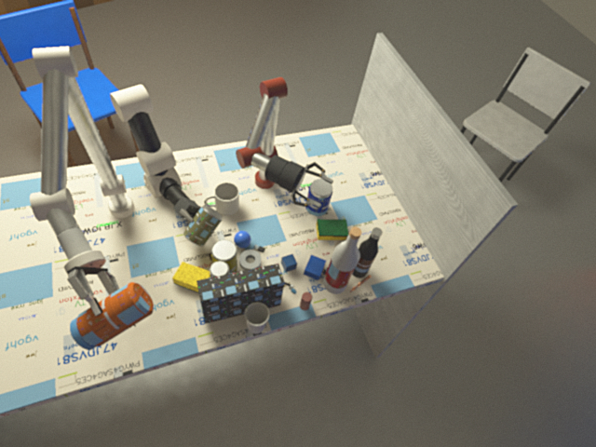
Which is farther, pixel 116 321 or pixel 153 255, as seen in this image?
pixel 153 255

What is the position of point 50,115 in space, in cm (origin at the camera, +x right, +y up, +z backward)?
(-49.2, 21.6, -81.4)

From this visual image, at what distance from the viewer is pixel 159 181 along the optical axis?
1.35m

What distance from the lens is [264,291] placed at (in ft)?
3.63

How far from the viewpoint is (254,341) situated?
205.3cm

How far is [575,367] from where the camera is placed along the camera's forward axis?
2.16 m

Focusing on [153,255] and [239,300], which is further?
[153,255]

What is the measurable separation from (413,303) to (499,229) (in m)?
1.44

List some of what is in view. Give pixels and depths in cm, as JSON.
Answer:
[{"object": "sponge", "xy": [331, 229], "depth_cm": 137.5}, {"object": "jar", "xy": [112, 317], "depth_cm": 76.5}, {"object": "can", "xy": [203, 225], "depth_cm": 121.7}, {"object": "bottle", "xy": [343, 264], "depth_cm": 111.9}]

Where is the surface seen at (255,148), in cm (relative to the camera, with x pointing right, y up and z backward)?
(-11.9, 21.2, -113.8)

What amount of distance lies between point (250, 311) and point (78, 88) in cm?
69.5

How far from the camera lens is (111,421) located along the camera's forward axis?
178.2 centimetres

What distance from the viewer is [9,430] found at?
1725mm

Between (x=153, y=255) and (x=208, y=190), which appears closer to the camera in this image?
(x=153, y=255)

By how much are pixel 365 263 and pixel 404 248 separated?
242 mm

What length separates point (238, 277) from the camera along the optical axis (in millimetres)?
1094

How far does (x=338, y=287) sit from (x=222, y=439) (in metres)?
1.05

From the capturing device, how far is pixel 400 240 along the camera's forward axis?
4.659 ft
